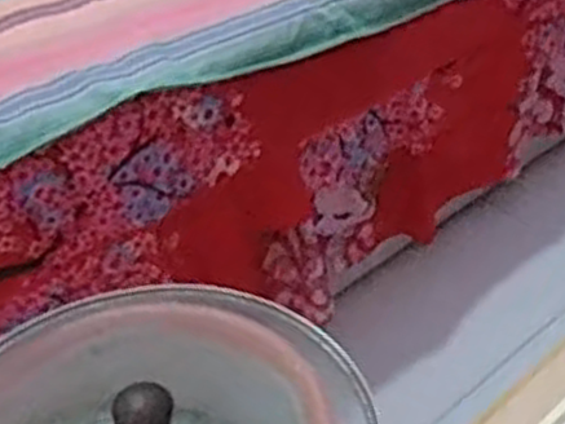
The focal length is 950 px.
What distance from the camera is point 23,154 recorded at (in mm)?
926

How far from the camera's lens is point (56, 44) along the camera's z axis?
3.335 feet

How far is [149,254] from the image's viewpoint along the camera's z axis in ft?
3.528

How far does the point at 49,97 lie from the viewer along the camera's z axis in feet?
3.043

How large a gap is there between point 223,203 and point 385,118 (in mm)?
258

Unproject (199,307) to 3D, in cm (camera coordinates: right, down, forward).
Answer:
(-6.5, 7.7, 81.4)

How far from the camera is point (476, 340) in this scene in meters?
1.307

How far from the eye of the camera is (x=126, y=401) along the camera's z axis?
0.677 metres

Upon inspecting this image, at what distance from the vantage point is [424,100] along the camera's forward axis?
49.45 inches

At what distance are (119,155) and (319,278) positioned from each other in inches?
13.66

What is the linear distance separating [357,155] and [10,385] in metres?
0.571

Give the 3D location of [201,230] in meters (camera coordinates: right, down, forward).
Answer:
(-0.089, 0.020, 1.108)

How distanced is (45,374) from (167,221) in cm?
31.1

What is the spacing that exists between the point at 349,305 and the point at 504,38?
1.484ft

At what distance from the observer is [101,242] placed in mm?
1030

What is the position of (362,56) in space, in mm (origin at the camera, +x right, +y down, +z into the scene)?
(99, -192, 1163)

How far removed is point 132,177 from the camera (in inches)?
40.09
